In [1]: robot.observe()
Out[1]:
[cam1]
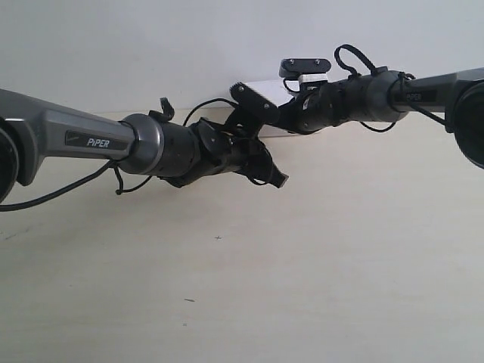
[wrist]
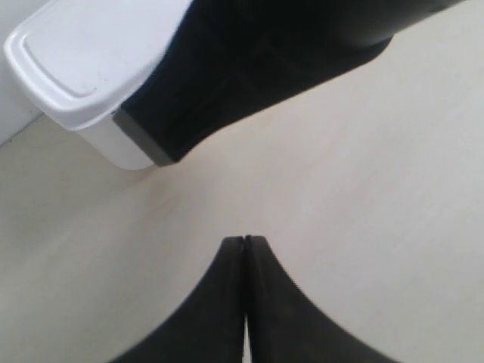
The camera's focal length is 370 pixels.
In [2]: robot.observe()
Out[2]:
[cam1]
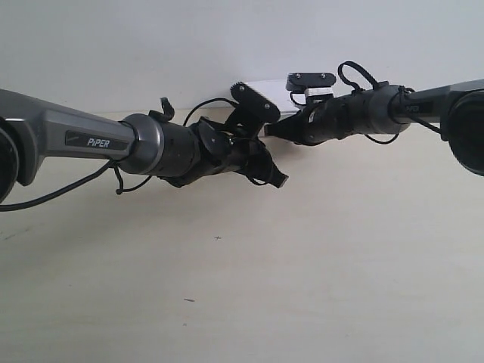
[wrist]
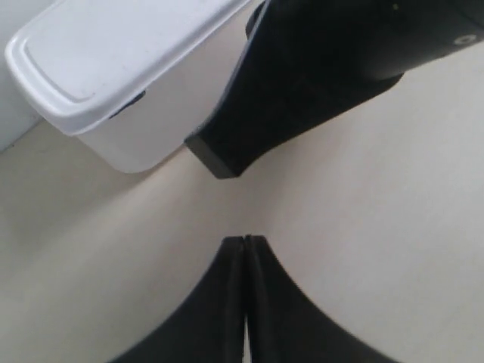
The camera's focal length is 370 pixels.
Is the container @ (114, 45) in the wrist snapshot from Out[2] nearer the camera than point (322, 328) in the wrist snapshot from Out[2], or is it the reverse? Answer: Point (322, 328) in the wrist snapshot from Out[2]
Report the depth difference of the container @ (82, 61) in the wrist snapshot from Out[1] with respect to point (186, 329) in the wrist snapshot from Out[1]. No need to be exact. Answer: 13 cm
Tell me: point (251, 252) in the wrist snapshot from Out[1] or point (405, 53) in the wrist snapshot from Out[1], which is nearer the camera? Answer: Point (251, 252) in the wrist snapshot from Out[1]
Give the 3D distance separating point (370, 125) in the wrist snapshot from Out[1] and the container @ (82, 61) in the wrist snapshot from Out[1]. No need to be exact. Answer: 16 cm
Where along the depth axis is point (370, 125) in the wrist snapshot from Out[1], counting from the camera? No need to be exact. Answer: 20 cm
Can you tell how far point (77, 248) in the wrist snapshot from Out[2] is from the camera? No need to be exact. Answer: 21 cm
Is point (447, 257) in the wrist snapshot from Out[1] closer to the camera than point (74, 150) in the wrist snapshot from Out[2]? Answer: Yes
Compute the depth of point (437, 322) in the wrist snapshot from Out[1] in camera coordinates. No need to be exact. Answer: 15 cm
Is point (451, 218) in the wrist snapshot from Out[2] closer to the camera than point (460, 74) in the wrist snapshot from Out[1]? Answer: Yes
